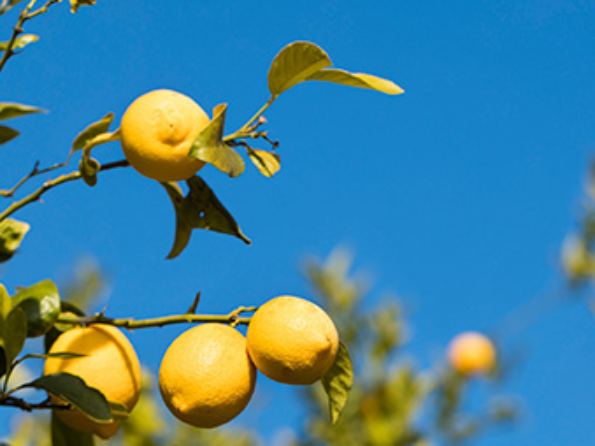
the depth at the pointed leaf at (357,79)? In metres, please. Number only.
0.968
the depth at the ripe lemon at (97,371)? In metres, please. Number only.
0.990
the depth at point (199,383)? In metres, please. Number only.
0.972
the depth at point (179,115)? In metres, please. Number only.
0.969
